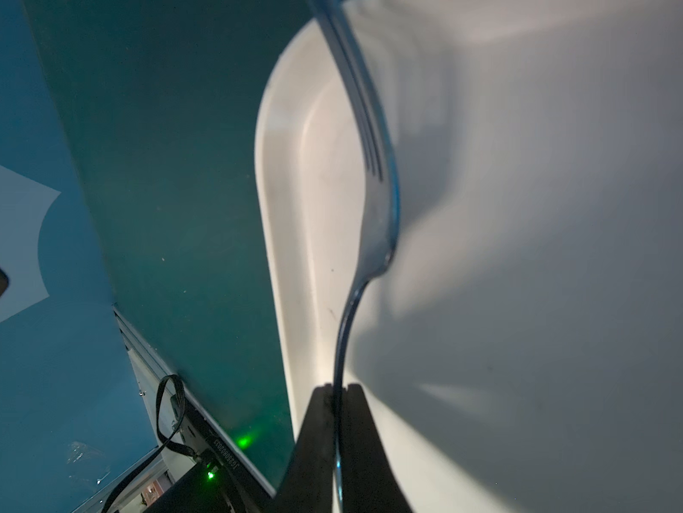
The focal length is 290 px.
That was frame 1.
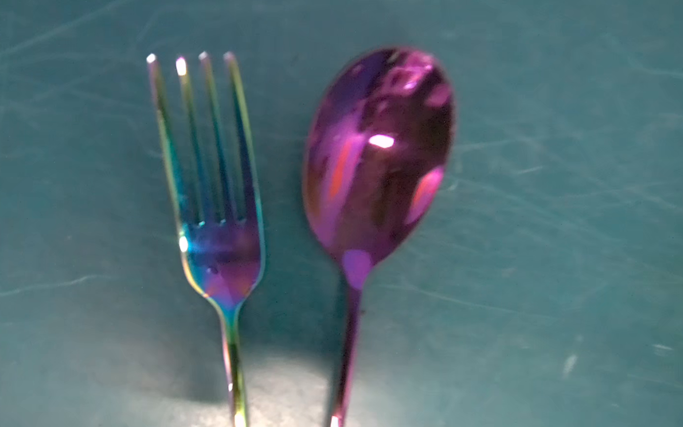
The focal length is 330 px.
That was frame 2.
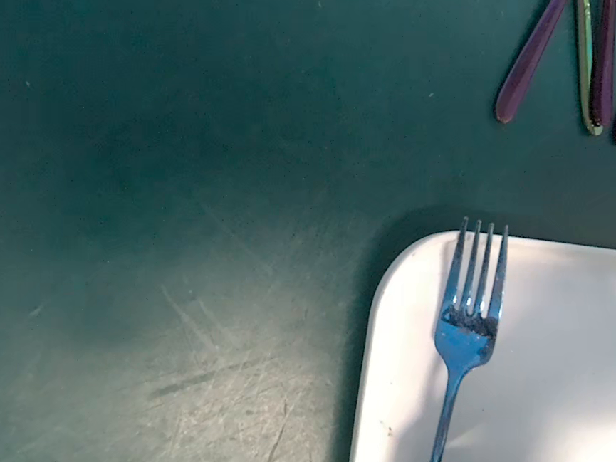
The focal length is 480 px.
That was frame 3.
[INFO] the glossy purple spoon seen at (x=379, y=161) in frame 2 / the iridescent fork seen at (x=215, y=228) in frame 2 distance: 4.9 cm
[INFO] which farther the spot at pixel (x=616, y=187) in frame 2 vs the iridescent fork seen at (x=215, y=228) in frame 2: the spot at pixel (x=616, y=187) in frame 2
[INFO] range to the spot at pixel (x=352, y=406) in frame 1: 8.3 cm
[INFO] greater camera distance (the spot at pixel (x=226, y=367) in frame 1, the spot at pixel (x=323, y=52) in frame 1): the spot at pixel (x=226, y=367) in frame 1
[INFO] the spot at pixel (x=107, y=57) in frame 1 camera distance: 16.3 cm
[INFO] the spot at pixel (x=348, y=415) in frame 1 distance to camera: 8.0 cm
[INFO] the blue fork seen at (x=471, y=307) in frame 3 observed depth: 20.0 cm
